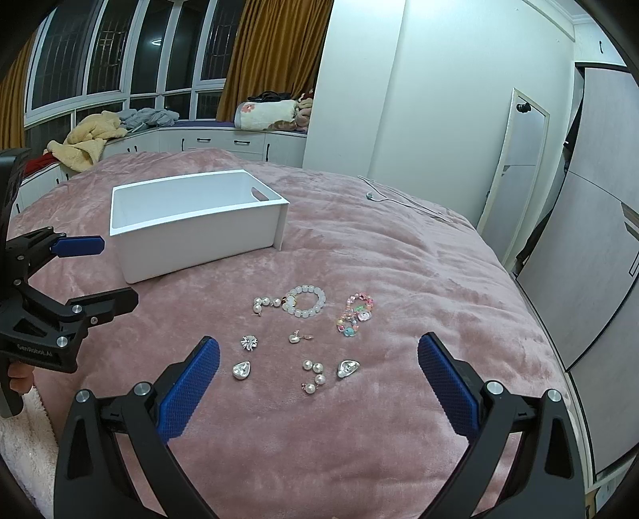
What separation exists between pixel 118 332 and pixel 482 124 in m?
1.783

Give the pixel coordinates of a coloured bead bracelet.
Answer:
[356,315]

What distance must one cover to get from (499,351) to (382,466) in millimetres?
232

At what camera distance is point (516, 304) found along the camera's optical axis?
379 mm

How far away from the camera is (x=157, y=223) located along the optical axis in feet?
0.872

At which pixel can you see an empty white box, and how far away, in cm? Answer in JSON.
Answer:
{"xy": [192, 232], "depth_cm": 32.0}

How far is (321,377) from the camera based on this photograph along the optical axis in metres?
0.257

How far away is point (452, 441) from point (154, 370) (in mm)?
343

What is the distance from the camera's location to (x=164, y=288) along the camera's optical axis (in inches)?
12.15

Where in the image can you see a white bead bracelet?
(306,306)

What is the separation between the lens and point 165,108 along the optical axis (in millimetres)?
1997

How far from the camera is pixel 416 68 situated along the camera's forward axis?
0.958 meters

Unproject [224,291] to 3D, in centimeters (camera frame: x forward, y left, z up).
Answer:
(33.7, 13.8, -3.7)

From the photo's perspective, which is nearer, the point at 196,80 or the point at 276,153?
the point at 276,153

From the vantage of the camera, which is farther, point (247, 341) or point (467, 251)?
point (467, 251)

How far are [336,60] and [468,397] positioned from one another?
1468mm

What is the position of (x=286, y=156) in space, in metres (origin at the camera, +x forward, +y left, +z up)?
(1.641, 0.240, 0.789)

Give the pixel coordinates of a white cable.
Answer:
[399,200]

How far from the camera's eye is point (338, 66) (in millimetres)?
997

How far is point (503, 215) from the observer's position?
133.2 cm

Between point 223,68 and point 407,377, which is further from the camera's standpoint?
point 223,68
